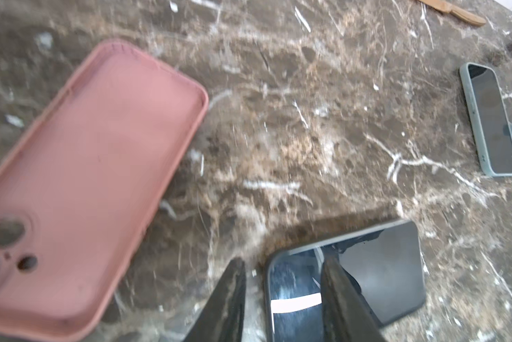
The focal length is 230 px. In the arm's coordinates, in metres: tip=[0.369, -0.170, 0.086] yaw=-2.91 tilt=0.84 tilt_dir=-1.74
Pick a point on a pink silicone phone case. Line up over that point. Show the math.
Pink silicone phone case: pixel (71, 184)
Where the gripper would land: (235, 249)
Offset right in the image ≈ -0.098 m
Offset up in the image ≈ 0.038 m
Image right, in the arm's axes = (cos(yaw), sin(yaw)) = (cos(-2.91), sin(-2.91)) = (-0.973, -0.230)
Image up, in the arm's axes = (-sin(yaw), cos(yaw)) = (0.230, -0.973)
Move = offset right · image right + offset up · image up = -0.098 · (-0.973, -0.230) + 0.038 · (0.230, -0.973) = (0.104, -0.014) m
Goal = tip + move = (0.369, -0.170) + (0.104, -0.014) = (0.473, -0.184) m
Length of the move = √(0.104² + (-0.014)²) = 0.105 m
Lined up to begin with (within 0.02 m)? 0.105 ≥ 0.02, so no
